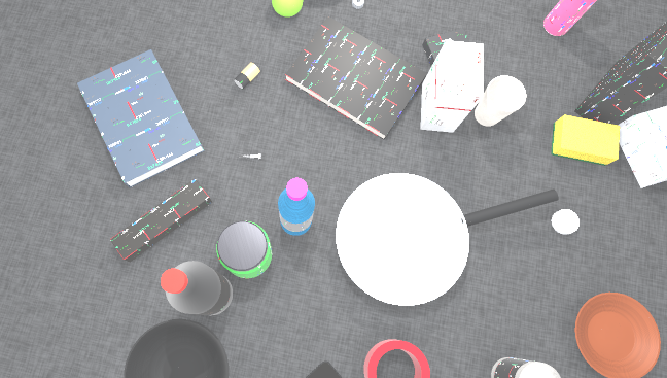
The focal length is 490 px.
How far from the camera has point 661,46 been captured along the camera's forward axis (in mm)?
831

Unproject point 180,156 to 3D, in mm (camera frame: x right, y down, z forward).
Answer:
(-291, -62, 917)

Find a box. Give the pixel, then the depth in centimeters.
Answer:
(655, 62), 82.7 centimeters

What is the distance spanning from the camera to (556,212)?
0.966 m

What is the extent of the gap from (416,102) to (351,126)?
14.3cm

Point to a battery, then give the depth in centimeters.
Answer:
[246,75], 97.1 centimeters

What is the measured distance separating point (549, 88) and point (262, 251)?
682 millimetres

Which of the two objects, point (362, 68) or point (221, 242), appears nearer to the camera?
point (221, 242)

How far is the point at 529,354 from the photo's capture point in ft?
2.953

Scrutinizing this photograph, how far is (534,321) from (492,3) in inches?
26.06

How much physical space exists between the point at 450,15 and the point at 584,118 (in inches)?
13.46

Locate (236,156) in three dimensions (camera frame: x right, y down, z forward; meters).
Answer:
(-0.191, -0.064, 0.953)

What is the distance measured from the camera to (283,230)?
3.026 feet

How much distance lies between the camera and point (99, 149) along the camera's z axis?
0.934 m

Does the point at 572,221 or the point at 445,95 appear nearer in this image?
the point at 445,95

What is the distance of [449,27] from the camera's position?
1064mm

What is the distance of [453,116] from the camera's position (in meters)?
0.930

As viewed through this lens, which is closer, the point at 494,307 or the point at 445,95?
the point at 445,95

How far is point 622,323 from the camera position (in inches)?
36.39
